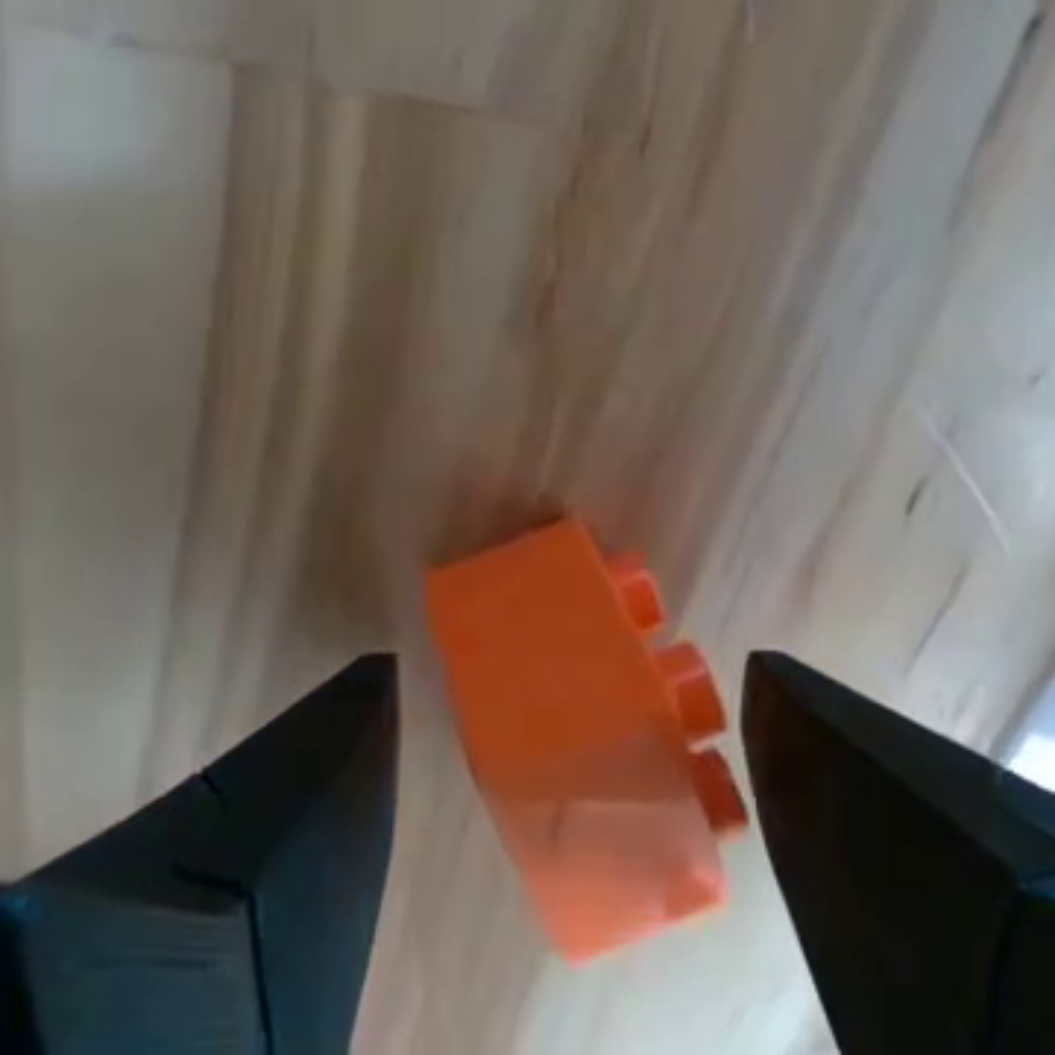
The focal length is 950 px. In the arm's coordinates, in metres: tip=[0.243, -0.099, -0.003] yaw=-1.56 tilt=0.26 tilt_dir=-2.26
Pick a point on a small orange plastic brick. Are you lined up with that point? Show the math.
Small orange plastic brick: at (578, 760)
Where the gripper would land: (584, 692)
Error right in the image ~ -0.006 m
Error up in the image ~ 0.007 m (as if seen from straight overhead; perspective puts the point's pixel below the landing spot)
Image right, in the arm's axes = (cos(yaw), sin(yaw)) = (cos(-1.56), sin(-1.56)) = (0.011, -1.000)
Image up, in the arm's axes = (-sin(yaw), cos(yaw)) = (1.000, 0.011)
Move = error right * image right + error up * image up = -0.006 * (0.011, -1.000) + 0.007 * (1.000, 0.011) = (0.007, 0.006) m
Target = tip + move = (0.243, -0.099) + (0.007, 0.006) = (0.250, -0.093) m
Distance to move = sqrt(0.007**2 + 0.006**2) = 0.009 m
Lined up (within 0.02 m)? 0.009 < 0.02, so yes
